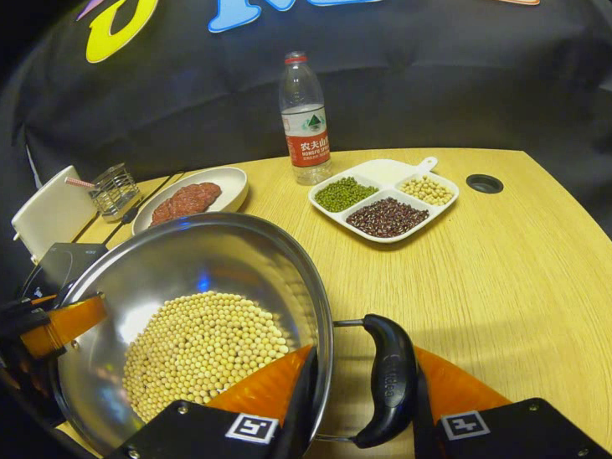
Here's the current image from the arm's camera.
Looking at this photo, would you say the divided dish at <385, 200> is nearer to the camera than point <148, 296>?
Nope

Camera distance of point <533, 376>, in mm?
Approximately 111 millimetres

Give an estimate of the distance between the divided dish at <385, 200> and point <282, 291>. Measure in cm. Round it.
Approximately 18 centimetres

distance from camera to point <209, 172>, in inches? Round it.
Approximately 19 inches

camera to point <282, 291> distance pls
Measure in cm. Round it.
Approximately 20 centimetres

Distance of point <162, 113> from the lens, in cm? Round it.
Approximately 50 centimetres

